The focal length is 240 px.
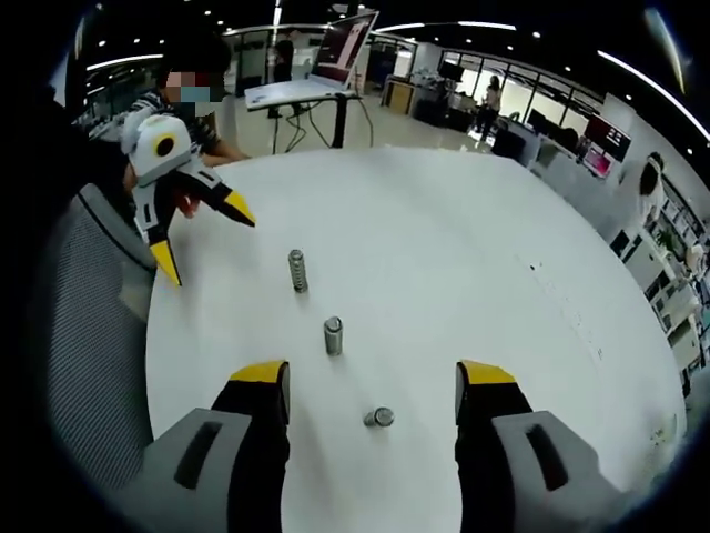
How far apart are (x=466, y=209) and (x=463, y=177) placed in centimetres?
17.9

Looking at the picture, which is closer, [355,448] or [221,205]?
[355,448]

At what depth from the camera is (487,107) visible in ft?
10.920

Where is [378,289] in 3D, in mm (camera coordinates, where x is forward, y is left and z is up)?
(281, -18, -31)

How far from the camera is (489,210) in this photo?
459 millimetres

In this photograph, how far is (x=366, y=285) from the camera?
28.2 centimetres

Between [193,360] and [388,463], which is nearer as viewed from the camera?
[388,463]

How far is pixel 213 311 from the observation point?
8.94 inches

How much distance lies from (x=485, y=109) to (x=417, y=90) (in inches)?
53.78

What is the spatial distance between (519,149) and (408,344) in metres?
4.002

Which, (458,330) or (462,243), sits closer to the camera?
(458,330)

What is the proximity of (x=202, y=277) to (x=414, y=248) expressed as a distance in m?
0.301

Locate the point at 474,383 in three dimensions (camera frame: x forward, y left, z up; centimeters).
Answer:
(7.8, -4.5, -4.9)

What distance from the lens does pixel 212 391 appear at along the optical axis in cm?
16.7

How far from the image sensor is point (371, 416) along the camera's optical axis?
174 millimetres

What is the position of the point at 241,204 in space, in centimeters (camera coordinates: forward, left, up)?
(23.8, 14.0, 6.7)

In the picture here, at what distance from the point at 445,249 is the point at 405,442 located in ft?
0.901

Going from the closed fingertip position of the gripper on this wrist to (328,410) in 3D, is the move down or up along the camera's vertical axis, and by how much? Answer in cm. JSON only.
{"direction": "down", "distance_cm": 7.0}

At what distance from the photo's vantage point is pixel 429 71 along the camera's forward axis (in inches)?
134.77

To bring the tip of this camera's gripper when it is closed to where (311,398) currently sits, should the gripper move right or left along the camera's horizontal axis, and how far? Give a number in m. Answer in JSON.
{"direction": "left", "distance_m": 0.052}

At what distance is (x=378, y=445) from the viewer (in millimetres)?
159

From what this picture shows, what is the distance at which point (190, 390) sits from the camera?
16.0 cm

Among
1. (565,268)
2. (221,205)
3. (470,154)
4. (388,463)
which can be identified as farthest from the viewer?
(470,154)

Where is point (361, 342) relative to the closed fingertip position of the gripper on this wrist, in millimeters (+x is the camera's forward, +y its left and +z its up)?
(105, 7, -19)

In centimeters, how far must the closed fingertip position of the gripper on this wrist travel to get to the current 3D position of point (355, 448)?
10.3

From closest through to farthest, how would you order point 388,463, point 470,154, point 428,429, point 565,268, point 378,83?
1. point 388,463
2. point 428,429
3. point 565,268
4. point 470,154
5. point 378,83

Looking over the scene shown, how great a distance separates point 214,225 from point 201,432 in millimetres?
357
